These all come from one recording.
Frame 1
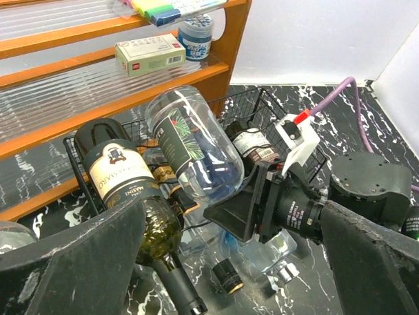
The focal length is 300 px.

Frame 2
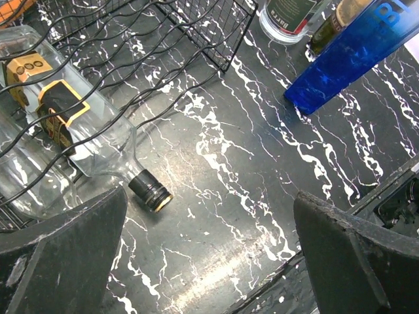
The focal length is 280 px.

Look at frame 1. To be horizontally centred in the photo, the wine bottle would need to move right.
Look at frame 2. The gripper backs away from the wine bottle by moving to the right.
